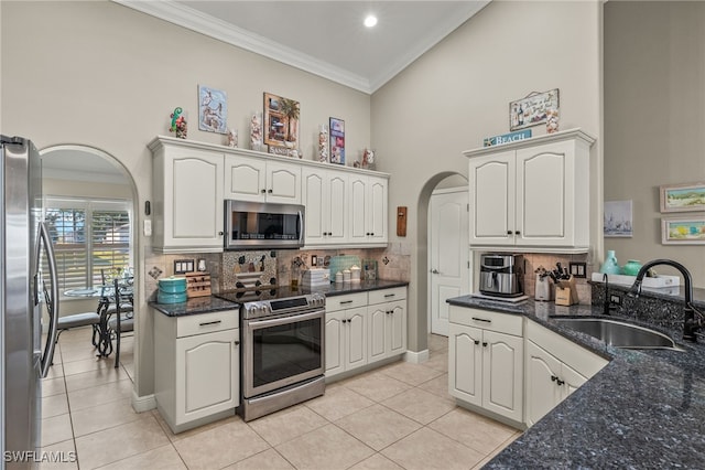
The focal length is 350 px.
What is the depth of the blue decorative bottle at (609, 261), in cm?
268.9
